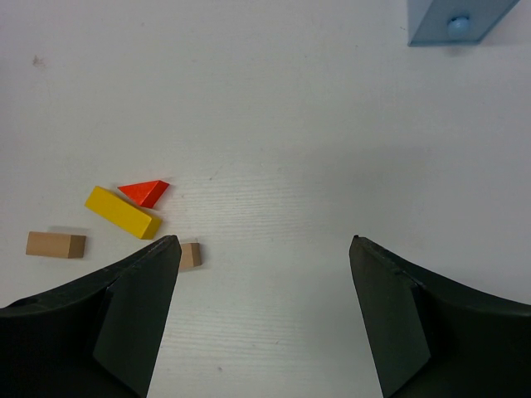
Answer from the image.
Input: Would a block dropped immediately to the image-left of the yellow bar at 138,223 crowd the space between the yellow bar and the shorter tan block at 43,244?
Output: yes
Input: Suppose a hand presses on the camera-view right side of the shorter tan block at 43,244 and shoves it sideways; will the shorter tan block at 43,244 go away from the gripper or toward the gripper?
Output: away from the gripper
Input: To slide the blue box at 440,22 to the nearest side edge of the photo, which way should it move, left or right?
Output: right
Input: To extend this photo's scene beyond the yellow bar, continuing away from the gripper, should I add canvas on the right or left edge?
Output: left
